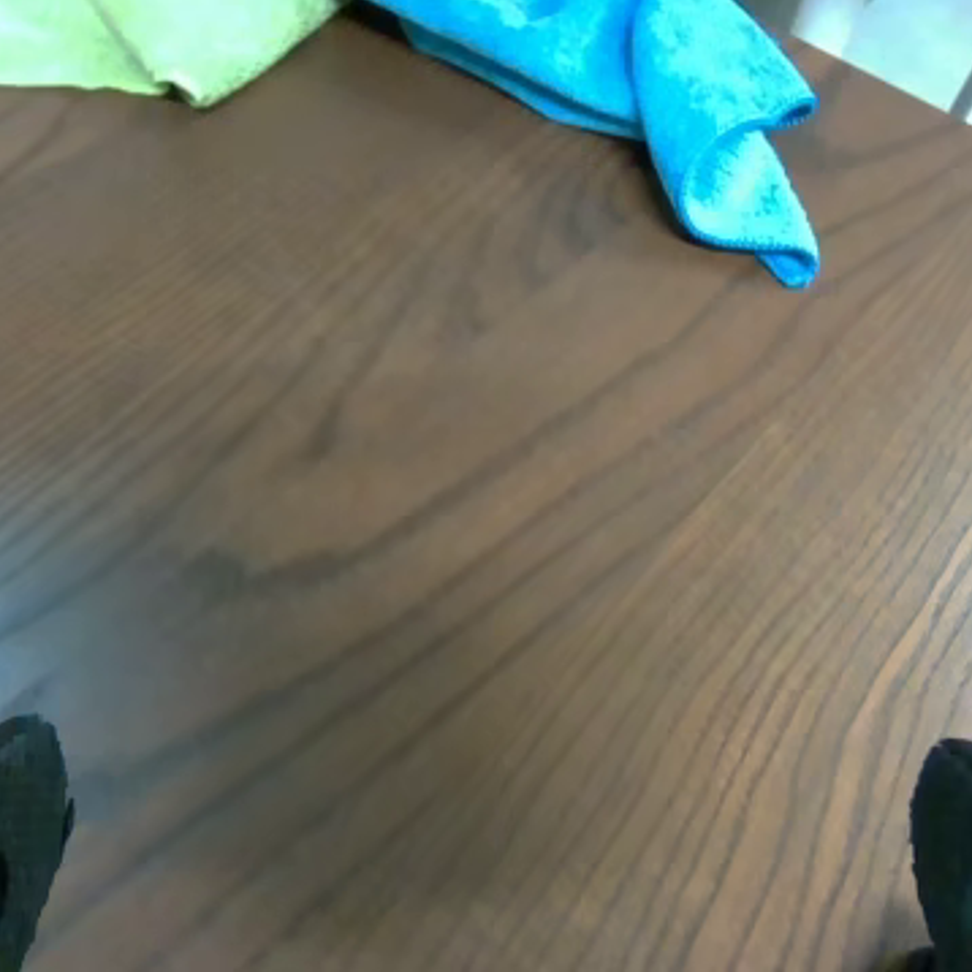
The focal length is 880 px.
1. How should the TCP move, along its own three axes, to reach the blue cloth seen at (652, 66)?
Right: 6.4 cm; up: 7.6 cm; forward: 31.1 cm
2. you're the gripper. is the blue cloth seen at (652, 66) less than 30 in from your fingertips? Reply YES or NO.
YES
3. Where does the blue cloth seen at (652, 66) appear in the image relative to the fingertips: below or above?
Above
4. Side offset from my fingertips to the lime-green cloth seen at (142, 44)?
Left: 14.3 cm
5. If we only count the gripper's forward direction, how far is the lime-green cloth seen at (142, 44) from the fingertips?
Approximately 32.6 cm
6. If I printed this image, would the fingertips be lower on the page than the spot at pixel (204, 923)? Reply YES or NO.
NO
